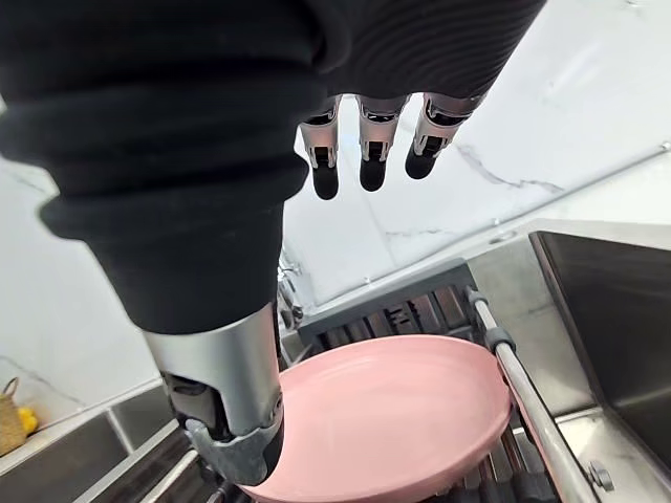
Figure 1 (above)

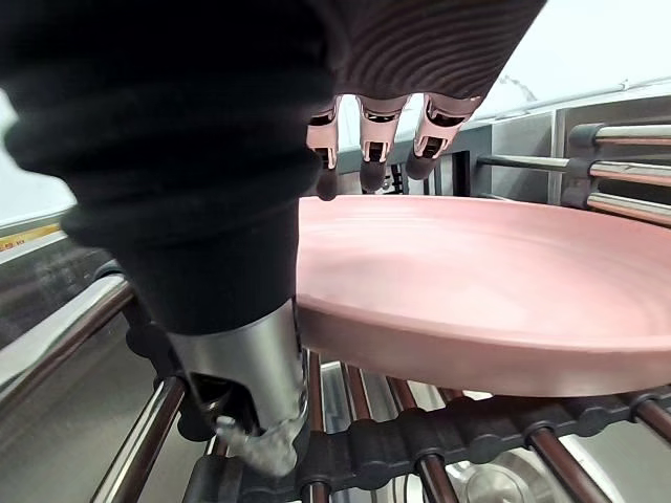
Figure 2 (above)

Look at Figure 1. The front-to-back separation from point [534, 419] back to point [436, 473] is 2.2 centimeters.
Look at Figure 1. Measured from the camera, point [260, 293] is 6.3 centimeters away.
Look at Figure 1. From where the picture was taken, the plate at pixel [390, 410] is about 23.8 centimeters away.
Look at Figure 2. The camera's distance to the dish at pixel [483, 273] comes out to 17.5 centimeters.
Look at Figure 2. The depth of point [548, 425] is 8.8 centimeters.
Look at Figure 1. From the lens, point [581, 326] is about 29.1 centimeters away.
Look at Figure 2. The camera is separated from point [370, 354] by 8.1 centimeters.
